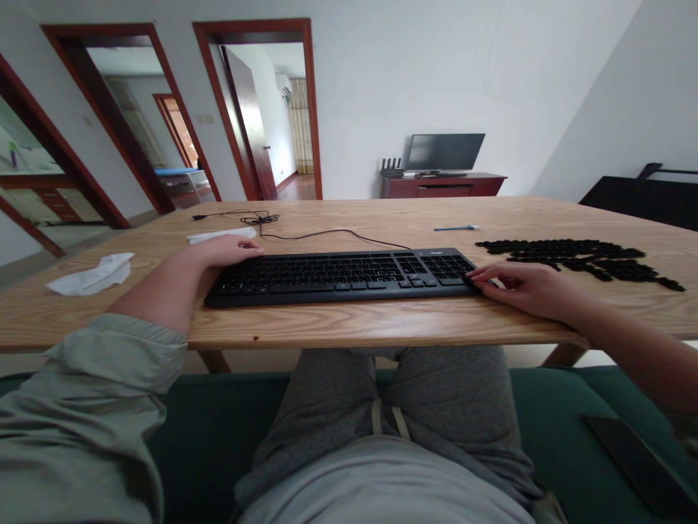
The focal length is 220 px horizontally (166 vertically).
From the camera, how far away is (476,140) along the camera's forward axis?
7.130ft

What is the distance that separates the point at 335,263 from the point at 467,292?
0.211 meters

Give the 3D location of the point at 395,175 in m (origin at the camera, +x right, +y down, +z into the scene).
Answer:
(0.472, -1.171, 2.320)

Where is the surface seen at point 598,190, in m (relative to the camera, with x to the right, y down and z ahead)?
(2.022, -0.772, 1.951)

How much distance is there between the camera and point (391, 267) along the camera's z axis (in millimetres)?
385

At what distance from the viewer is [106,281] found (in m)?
0.350

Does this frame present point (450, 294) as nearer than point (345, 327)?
No

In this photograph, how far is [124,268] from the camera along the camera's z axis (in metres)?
0.394

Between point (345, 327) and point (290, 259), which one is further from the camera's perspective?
point (290, 259)

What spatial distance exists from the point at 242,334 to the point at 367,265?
228 millimetres

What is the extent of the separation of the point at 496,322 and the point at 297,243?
0.391 metres

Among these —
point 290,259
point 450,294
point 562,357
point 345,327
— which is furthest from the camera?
point 562,357

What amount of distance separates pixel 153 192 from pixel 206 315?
3.147m

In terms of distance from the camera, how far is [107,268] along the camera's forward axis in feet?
1.254

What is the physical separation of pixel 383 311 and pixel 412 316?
3.9cm

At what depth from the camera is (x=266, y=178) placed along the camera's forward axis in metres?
2.868

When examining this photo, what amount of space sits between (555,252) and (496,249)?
3.99 inches

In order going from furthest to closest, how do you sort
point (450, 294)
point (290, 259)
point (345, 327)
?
point (290, 259), point (450, 294), point (345, 327)

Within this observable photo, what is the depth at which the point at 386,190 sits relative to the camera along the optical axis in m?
2.301

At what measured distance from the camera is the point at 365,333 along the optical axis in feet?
0.897

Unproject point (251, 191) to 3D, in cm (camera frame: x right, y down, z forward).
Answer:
(-119.0, -113.8, 263.8)

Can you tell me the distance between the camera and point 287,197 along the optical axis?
4.545 m
